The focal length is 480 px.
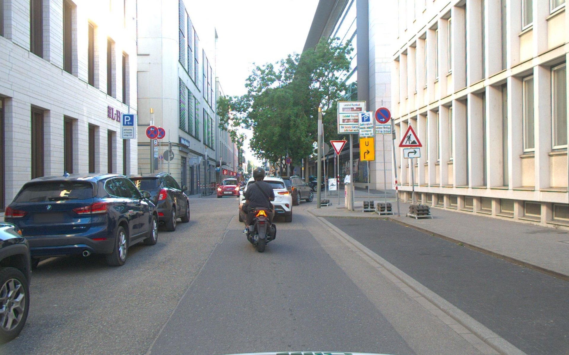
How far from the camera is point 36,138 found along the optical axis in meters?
15.2

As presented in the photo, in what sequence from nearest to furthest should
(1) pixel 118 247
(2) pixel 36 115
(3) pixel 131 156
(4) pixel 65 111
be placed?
(1) pixel 118 247 → (2) pixel 36 115 → (4) pixel 65 111 → (3) pixel 131 156

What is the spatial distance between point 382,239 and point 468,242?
84.0 inches

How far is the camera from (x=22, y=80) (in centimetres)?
1371

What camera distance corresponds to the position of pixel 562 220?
11.6 m

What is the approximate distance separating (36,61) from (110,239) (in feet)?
30.9

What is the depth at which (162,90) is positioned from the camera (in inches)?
1514

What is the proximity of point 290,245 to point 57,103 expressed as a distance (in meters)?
10.2

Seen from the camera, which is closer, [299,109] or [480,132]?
[480,132]

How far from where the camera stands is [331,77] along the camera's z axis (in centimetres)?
4564

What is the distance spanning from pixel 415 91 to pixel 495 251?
47.2 ft

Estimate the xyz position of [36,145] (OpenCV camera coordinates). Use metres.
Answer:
(-8.01, -0.89, 15.14)

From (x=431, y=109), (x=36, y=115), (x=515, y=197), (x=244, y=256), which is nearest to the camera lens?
(x=244, y=256)

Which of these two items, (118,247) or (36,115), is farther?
(36,115)

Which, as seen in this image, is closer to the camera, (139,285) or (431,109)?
(139,285)

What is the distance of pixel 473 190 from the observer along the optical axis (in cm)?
1582

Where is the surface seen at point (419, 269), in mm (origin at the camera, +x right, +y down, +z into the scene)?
(2129, 1484, 7813)

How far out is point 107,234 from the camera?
25.5 feet

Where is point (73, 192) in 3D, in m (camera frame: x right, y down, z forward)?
(-3.54, 0.28, 7.84)

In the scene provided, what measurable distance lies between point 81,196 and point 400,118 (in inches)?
735

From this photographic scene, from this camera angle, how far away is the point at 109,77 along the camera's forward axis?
2267cm

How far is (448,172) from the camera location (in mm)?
18445

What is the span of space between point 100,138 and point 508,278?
17747 millimetres
